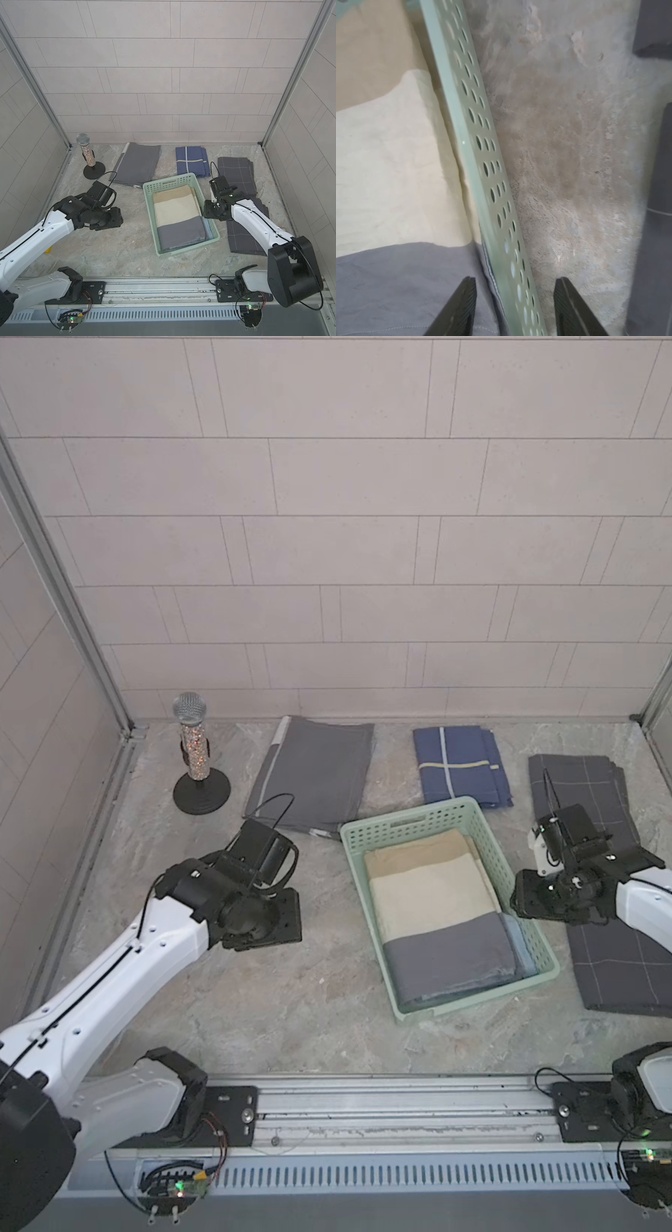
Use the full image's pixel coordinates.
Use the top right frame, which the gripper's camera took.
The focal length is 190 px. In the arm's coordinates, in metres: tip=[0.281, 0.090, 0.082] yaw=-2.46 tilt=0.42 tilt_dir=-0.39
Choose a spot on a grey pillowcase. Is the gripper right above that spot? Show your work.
Grey pillowcase: pixel (393, 284)
Spot straight below the gripper: (535, 226)
Error right in the image ≈ -0.119 m
Error up in the image ≈ -0.048 m
Image right, in the arm's axes = (cos(yaw), sin(yaw)) = (cos(-2.46), sin(-2.46)) = (-0.777, -0.630)
Image up, in the arm's axes = (-sin(yaw), cos(yaw)) = (0.630, -0.777)
Move = error right · image right + error up · image up = -0.119 · (-0.777, -0.630) + (-0.048) · (0.630, -0.777) = (0.062, 0.112) m
Goal = tip + move = (0.281, 0.090) + (0.062, 0.112) = (0.343, 0.202) m
Length of the move = √(0.062² + 0.112²) = 0.128 m
Lined up (within 0.02 m)? 0.128 ≥ 0.02, so no
